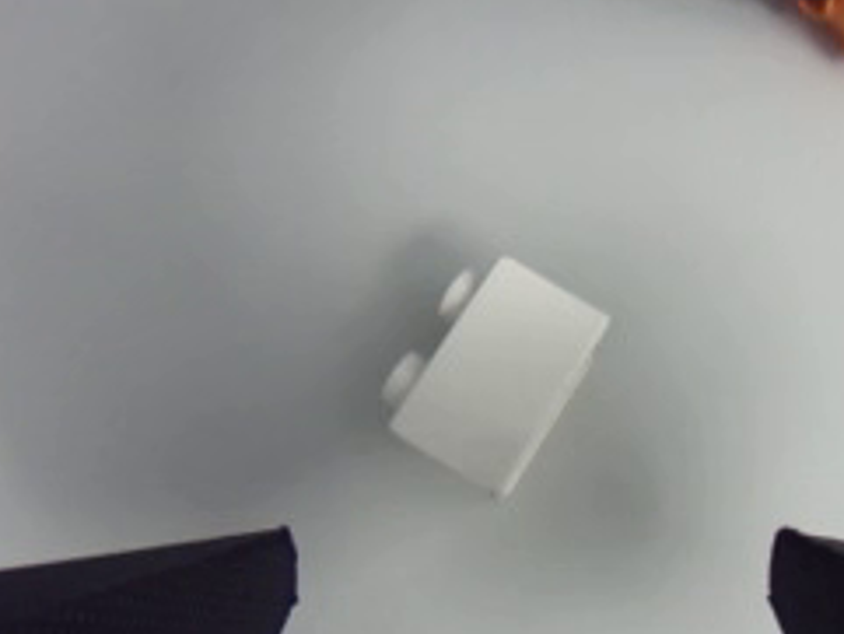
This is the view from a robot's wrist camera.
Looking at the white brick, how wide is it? approx. 2.0 cm
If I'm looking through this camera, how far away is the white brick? approx. 11.5 cm
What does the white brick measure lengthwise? approx. 3.1 cm
